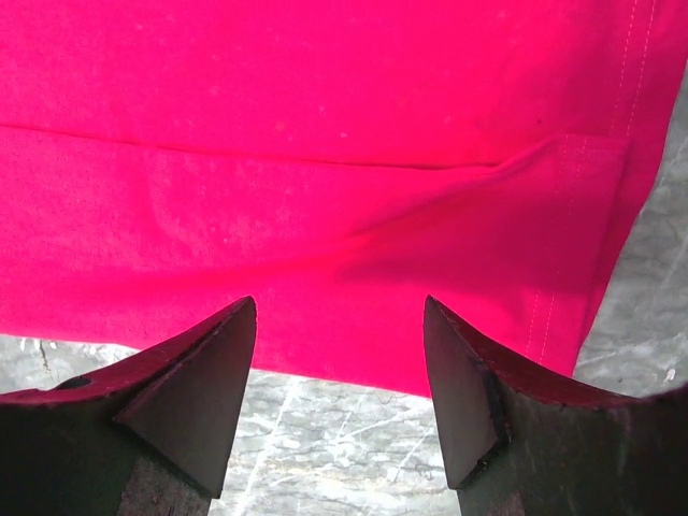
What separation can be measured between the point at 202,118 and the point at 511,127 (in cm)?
12.9

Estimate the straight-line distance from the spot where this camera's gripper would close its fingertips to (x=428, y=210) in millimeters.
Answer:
63

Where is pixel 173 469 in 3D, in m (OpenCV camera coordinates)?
(-0.036, 0.042, 0.083)

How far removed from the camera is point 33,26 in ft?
0.582

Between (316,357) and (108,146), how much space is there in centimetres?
14.1

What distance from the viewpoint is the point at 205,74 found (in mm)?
175

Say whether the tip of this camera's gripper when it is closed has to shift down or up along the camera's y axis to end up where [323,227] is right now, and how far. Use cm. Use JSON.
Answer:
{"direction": "up", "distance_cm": 3.1}

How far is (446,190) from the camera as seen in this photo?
0.178m

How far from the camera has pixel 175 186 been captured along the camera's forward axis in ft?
0.637

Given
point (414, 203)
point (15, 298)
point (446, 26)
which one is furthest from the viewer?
point (15, 298)

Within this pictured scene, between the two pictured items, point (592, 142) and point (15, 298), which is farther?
point (15, 298)

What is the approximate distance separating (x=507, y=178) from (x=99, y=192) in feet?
0.613

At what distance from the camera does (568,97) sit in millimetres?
160

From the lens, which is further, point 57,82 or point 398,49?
point 57,82

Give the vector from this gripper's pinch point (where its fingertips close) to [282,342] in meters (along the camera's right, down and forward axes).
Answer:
(-0.031, 0.026, 0.069)

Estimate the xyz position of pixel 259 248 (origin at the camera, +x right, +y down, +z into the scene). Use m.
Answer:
(-0.044, -0.003, 0.201)

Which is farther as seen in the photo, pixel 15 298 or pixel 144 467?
pixel 15 298

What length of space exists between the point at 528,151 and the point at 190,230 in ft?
0.507

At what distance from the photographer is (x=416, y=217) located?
0.606ft

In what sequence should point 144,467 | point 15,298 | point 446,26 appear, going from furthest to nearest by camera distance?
point 15,298, point 446,26, point 144,467

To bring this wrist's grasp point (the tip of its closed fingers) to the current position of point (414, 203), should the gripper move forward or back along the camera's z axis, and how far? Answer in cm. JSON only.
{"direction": "forward", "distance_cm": 3.3}

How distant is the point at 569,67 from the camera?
0.156 meters

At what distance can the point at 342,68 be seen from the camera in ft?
0.548

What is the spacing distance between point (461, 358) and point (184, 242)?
155 mm

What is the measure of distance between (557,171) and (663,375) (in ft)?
0.375

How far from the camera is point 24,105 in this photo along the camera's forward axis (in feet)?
0.626

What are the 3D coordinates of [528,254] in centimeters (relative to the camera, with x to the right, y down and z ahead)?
(7.6, -0.1, 18.3)
